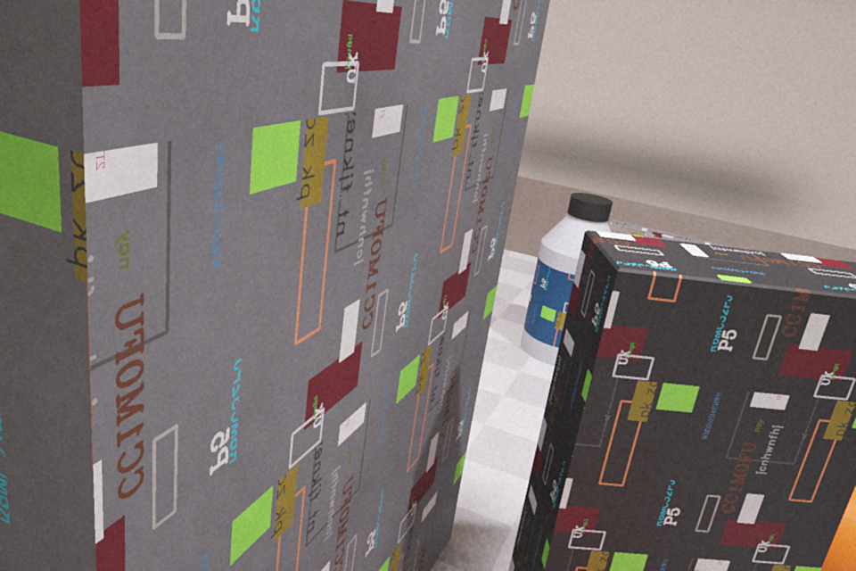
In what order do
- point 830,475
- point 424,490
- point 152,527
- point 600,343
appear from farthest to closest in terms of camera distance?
point 424,490
point 830,475
point 600,343
point 152,527

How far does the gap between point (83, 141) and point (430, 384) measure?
0.177 m

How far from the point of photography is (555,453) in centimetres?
24.3

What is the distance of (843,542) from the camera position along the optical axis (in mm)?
310

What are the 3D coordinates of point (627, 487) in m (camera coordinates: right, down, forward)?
(0.062, 0.063, 0.231)

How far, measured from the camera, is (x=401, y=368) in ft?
0.735

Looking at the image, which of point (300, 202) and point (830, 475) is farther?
point (830, 475)

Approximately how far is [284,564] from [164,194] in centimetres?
11.1

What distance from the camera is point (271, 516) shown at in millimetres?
169

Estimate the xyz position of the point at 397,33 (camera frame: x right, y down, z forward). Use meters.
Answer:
(-0.007, -0.056, 0.163)

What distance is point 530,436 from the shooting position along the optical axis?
45.0 centimetres

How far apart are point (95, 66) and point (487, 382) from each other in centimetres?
43.5

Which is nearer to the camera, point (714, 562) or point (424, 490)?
point (714, 562)

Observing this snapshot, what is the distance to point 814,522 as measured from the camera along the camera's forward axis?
0.788ft

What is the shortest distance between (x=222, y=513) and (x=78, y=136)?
0.085 meters

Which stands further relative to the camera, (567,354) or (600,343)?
(567,354)

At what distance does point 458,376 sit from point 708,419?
0.319 ft

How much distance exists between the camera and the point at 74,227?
9.7 cm

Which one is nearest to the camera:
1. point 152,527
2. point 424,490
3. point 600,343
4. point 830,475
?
point 152,527

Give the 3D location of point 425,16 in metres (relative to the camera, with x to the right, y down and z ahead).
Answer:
(-0.001, -0.063, 0.174)

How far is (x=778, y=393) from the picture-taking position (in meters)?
0.221

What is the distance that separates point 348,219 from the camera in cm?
16.5

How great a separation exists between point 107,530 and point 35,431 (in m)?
0.019
